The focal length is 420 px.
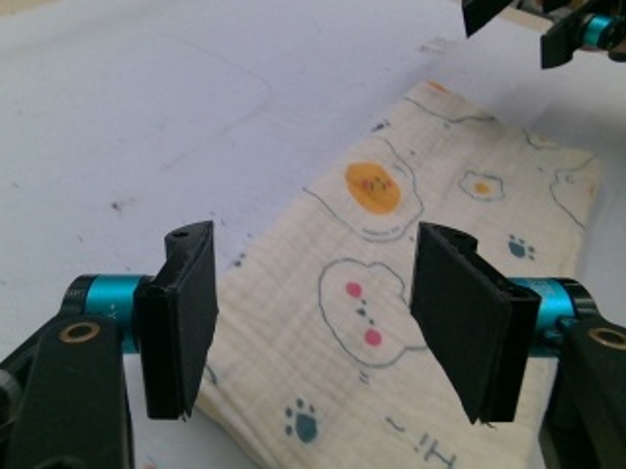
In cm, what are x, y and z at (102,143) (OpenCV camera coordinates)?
(-13.2, -5.7, 25.4)

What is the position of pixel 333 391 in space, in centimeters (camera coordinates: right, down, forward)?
(0.8, 6.3, 17.2)

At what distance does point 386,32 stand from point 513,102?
0.489 ft

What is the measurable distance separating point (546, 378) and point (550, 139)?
0.732 ft

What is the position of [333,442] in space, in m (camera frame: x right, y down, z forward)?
(0.007, 0.078, 0.160)

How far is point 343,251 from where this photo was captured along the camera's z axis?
21.3cm

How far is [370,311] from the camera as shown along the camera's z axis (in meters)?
0.20

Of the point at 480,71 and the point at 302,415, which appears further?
the point at 480,71

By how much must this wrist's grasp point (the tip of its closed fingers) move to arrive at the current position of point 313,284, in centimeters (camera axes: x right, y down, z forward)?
(0.0, 1.6, 8.1)

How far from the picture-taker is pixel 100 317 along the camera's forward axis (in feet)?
0.22

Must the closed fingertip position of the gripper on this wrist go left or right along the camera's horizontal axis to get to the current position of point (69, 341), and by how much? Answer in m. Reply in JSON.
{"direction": "left", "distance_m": 0.037}

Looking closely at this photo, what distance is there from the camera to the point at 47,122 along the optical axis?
0.26 meters

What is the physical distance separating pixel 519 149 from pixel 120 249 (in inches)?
10.57

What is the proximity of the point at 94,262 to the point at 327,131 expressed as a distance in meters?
0.18

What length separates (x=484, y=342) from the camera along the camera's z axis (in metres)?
0.08

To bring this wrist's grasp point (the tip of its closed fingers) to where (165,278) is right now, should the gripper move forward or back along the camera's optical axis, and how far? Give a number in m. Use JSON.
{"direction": "back", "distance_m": 0.039}

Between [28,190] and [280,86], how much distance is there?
0.663 feet

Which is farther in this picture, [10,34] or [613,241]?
[10,34]

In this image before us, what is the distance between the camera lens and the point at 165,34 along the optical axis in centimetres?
36.6

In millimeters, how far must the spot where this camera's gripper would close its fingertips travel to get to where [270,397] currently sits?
70

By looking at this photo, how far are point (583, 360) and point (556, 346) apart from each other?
1.3 centimetres

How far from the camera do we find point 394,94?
1.179 feet

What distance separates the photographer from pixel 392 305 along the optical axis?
203 mm

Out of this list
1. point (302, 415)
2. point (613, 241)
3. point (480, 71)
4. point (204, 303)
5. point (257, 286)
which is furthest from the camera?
point (480, 71)

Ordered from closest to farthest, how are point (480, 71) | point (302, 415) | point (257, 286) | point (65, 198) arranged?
point (302, 415) → point (257, 286) → point (65, 198) → point (480, 71)

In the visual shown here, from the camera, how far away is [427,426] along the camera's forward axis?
0.17m

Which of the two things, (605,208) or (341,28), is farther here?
(341,28)
